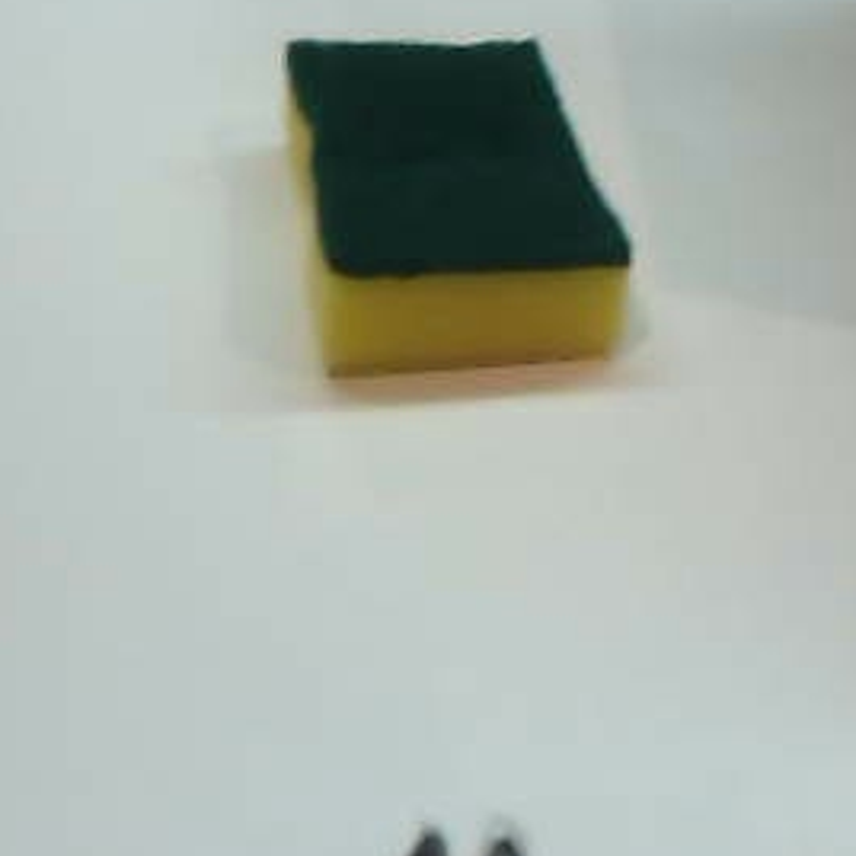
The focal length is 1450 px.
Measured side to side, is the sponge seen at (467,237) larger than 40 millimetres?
Yes.
